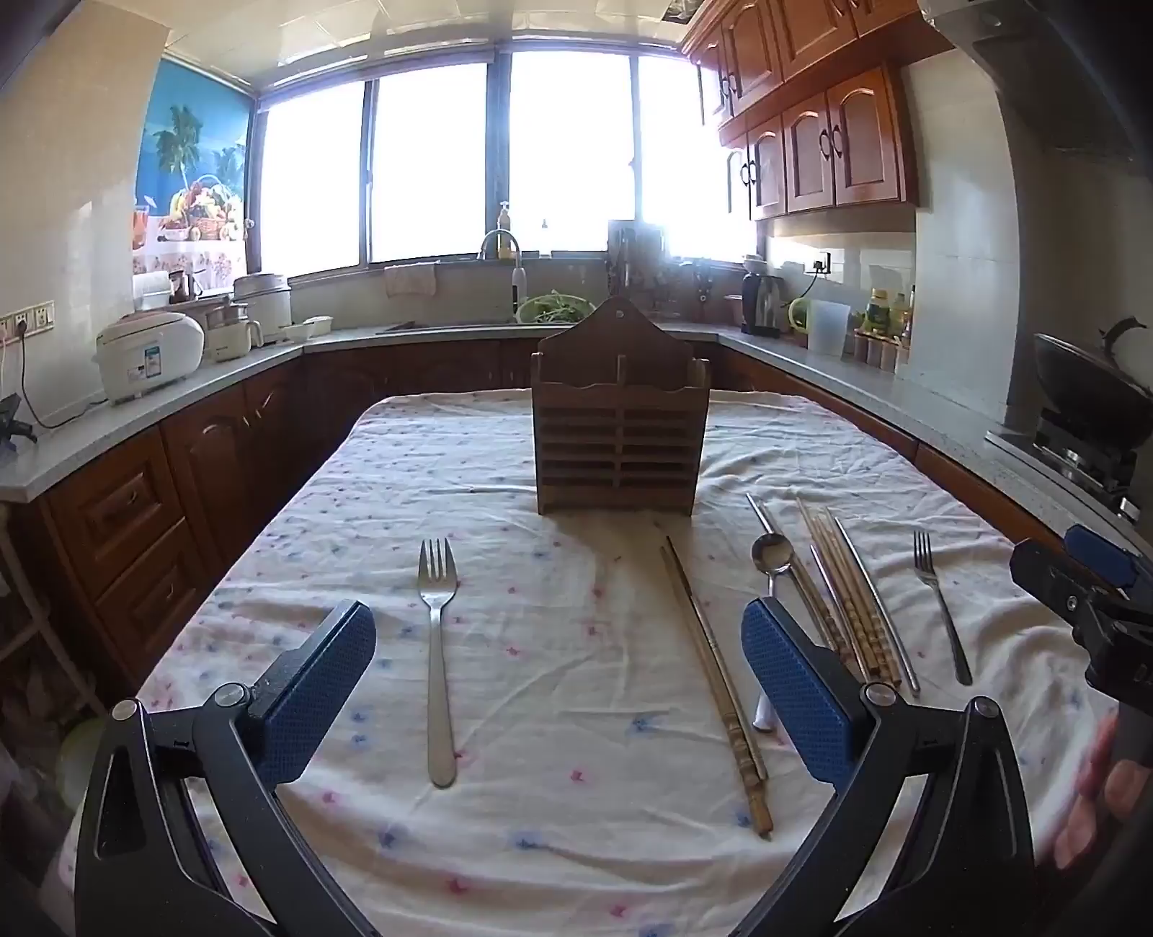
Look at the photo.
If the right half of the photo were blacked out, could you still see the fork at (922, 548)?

No.

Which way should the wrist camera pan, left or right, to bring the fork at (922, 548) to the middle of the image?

Right.

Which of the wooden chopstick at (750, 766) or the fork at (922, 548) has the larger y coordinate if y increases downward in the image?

The wooden chopstick.

